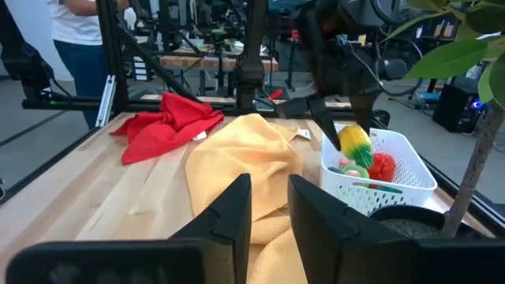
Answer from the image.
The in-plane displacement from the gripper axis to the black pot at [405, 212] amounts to 15 centimetres to the right and 11 centimetres down.
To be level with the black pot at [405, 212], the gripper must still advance 13 centimetres.
